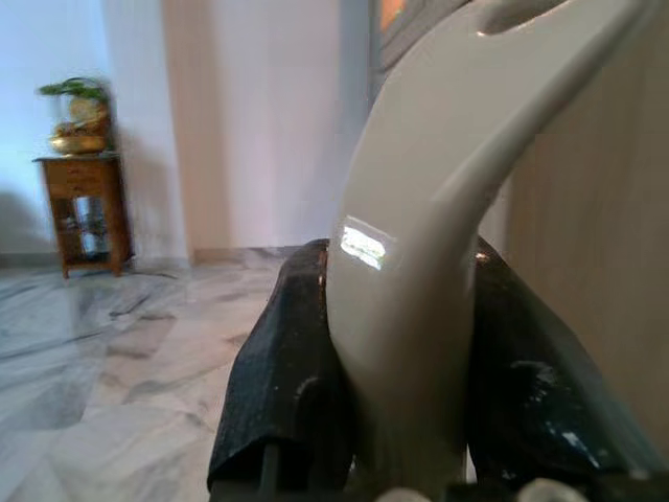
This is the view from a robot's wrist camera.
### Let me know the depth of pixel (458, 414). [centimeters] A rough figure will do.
approx. 7 centimeters

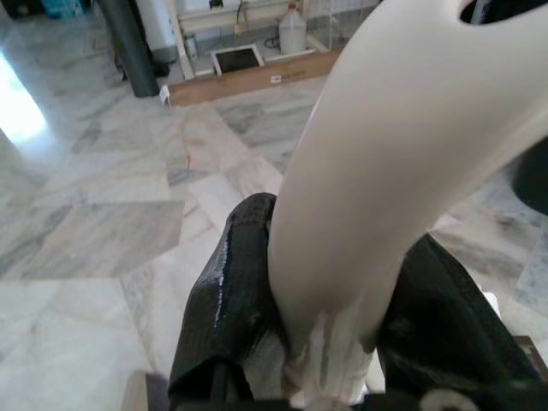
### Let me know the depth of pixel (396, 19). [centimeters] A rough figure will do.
approx. 7 centimeters

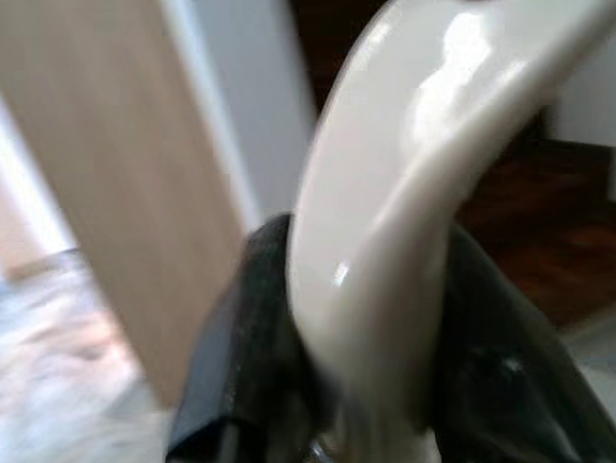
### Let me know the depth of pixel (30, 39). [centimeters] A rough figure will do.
approx. 94 centimeters

